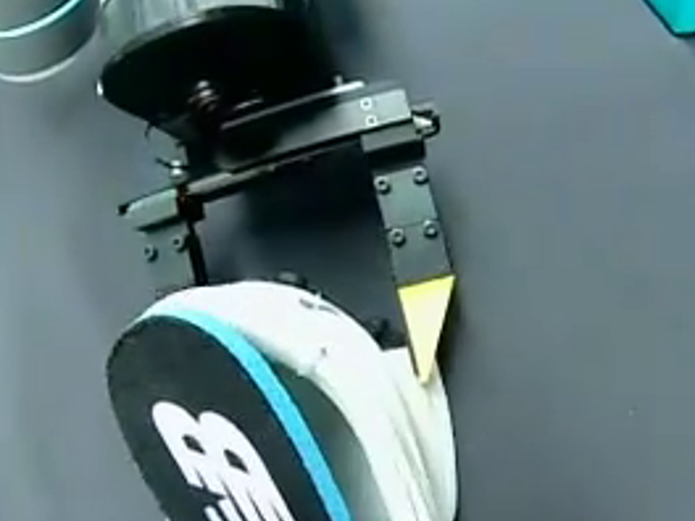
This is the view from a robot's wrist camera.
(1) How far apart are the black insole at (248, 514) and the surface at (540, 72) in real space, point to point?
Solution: 0.243 m
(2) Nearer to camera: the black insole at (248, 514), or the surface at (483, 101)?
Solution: The black insole at (248, 514)
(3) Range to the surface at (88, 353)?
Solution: 0.282 m
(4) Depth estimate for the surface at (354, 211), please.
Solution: 0.260 m
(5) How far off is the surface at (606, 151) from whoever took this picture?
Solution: 0.233 m
